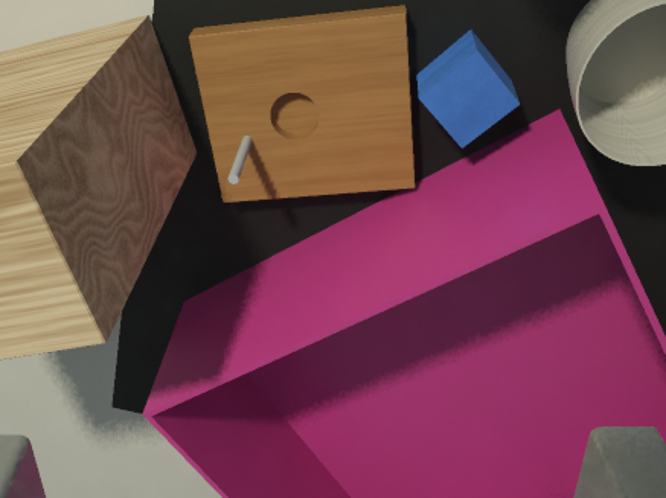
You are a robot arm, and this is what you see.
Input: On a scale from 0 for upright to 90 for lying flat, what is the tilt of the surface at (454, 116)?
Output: approximately 90 degrees
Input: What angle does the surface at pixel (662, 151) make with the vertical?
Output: approximately 3 degrees
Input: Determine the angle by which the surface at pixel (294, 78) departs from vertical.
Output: approximately 90 degrees
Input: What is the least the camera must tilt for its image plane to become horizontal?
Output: approximately 31 degrees
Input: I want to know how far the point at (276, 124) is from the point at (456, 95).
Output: approximately 11 centimetres
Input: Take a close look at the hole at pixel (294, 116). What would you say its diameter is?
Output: approximately 3 centimetres
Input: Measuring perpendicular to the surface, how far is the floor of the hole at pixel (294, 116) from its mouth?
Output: approximately 1 centimetre
